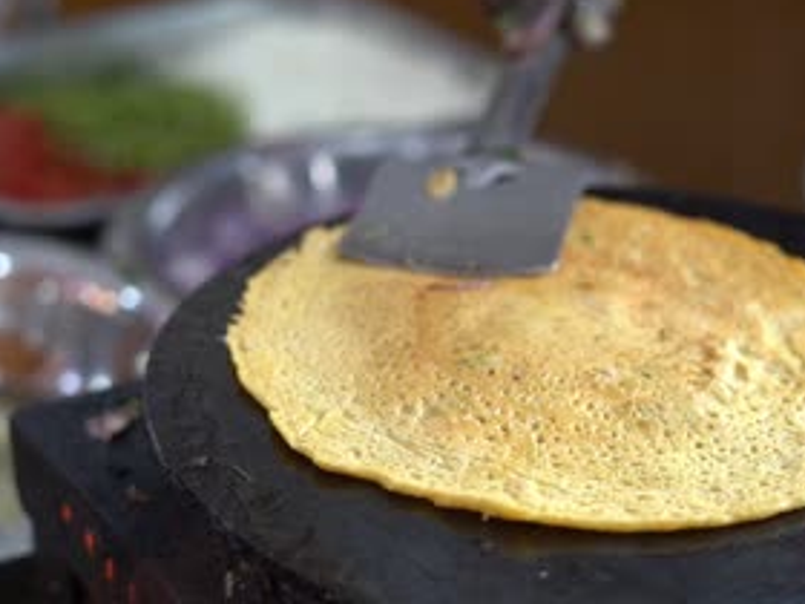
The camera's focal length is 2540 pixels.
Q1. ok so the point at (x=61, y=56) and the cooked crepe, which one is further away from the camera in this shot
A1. The point at (x=61, y=56) lies farther out.

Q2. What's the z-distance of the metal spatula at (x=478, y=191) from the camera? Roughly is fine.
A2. I'd estimate 1049 mm.

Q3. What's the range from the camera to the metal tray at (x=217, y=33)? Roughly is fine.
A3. Somewhere near 1955 mm.

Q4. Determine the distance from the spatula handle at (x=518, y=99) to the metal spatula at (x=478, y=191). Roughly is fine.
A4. ~98 mm

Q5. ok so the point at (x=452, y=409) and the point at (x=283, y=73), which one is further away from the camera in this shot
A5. Looks like the point at (x=283, y=73).

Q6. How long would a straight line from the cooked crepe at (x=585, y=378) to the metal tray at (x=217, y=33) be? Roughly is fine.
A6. Around 1047 mm.

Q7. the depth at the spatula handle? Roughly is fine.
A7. I'd estimate 1135 mm.

